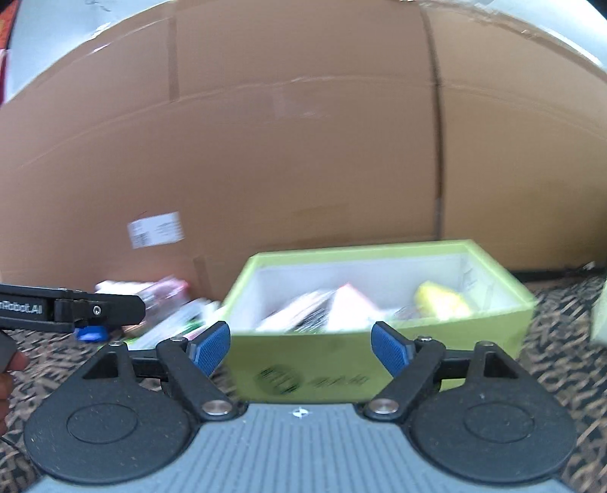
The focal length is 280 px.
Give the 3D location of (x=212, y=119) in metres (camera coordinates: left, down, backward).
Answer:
(0.113, -0.173, -0.309)

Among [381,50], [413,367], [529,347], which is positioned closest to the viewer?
[413,367]

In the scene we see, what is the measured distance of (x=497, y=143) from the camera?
30.7 cm

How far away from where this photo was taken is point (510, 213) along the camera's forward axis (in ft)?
1.12

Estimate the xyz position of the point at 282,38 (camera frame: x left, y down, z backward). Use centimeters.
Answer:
(2.5, -27.1, -27.2)

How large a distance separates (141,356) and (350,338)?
15.4 centimetres

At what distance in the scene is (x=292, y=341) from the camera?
206 mm

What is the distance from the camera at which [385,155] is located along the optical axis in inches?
12.92

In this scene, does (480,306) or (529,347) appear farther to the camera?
(480,306)

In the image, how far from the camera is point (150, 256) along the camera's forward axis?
1.226 feet

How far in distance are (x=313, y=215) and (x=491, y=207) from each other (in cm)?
26.3

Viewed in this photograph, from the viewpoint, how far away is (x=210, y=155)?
1.071ft

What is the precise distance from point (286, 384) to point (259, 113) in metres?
0.30

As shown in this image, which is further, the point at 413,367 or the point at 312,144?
the point at 312,144

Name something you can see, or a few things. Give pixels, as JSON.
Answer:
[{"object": "lime-green paperboard box", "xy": [376, 366]}]

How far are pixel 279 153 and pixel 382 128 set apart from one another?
5.23 inches

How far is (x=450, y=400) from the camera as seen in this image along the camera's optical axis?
0.05 meters

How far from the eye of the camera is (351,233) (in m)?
0.36
